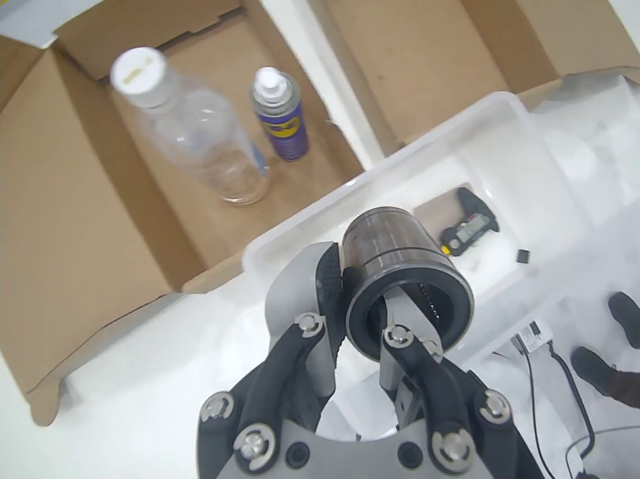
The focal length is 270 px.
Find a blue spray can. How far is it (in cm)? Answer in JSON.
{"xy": [281, 117], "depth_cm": 23.5}
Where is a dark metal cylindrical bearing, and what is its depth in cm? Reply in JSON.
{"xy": [393, 254], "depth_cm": 11.8}
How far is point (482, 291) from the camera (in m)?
0.336
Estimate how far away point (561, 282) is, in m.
0.263
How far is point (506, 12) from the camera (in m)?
0.305
